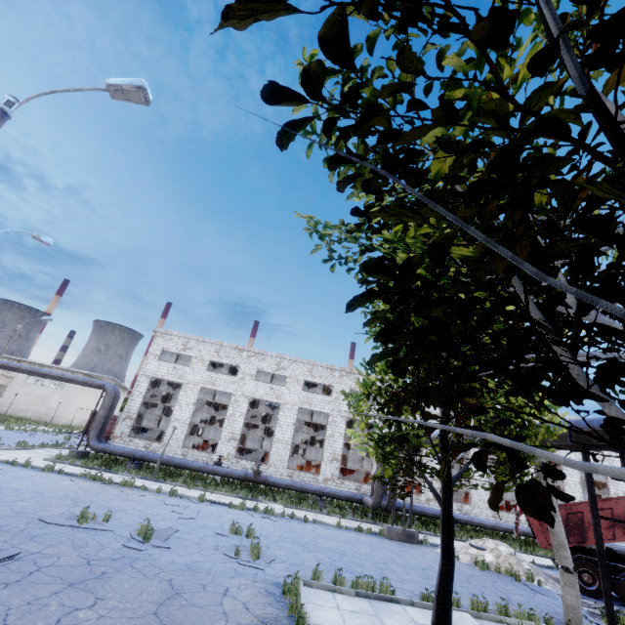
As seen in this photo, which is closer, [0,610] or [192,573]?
[0,610]

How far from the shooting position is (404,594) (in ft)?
31.7

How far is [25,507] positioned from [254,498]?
12115 mm

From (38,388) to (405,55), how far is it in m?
61.3

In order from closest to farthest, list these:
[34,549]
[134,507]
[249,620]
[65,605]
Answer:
[65,605] → [249,620] → [34,549] → [134,507]

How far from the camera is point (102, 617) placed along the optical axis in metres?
5.73

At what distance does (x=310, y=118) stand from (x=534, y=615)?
50.8 feet

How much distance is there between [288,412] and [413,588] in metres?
18.8

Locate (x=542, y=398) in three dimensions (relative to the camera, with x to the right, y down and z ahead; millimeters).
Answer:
(2392, 899, 3250)

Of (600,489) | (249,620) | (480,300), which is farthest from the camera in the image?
(600,489)

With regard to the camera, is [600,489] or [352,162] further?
[600,489]

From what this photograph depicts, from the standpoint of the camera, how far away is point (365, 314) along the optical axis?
7.46 m

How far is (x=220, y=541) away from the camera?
1105cm

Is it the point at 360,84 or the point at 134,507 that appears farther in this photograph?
the point at 134,507

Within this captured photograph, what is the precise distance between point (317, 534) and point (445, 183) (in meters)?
17.1

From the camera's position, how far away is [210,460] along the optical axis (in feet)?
85.5

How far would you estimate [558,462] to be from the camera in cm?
222

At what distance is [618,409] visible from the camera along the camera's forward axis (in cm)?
220

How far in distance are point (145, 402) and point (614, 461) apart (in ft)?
149

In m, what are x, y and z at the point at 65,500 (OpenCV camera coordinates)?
(-9.60, 7.32, 12.16)

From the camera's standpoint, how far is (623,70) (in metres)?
1.84

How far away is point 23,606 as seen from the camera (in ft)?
18.3

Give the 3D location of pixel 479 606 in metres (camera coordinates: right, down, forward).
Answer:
(4.96, 8.77, 9.30)
